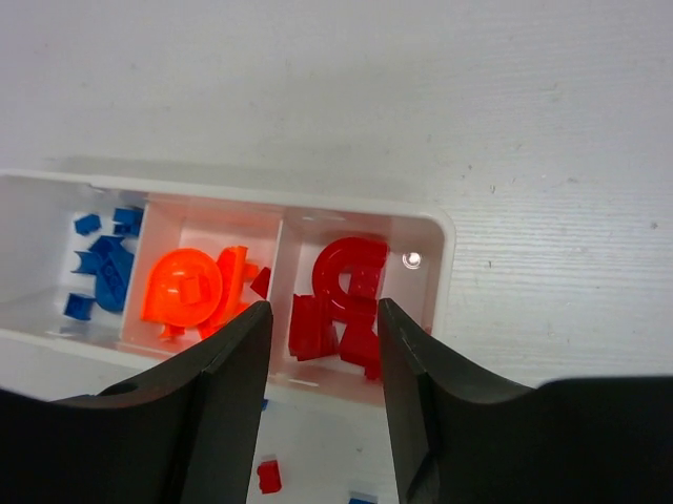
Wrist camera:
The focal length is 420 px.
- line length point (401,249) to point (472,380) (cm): 17.0
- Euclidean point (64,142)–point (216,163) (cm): 13.6
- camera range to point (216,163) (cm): 28.9
